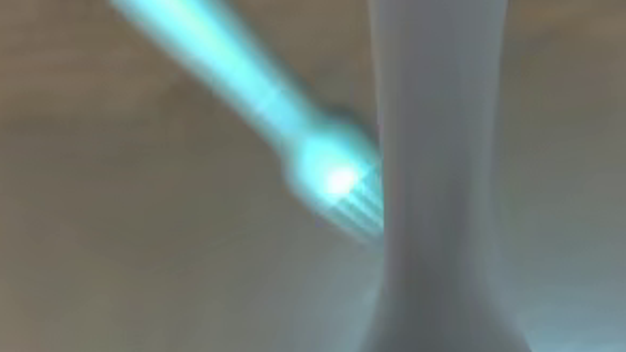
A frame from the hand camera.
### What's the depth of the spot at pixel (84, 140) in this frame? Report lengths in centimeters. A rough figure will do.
About 32 cm.

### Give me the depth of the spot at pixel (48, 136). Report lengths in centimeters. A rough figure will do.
About 33 cm.

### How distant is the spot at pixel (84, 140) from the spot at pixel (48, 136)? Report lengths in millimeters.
About 16 mm.

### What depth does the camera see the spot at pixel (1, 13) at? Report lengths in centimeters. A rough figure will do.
About 32 cm.

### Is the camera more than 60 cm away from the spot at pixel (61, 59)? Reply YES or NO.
NO.

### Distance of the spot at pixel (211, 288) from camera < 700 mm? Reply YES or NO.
YES.

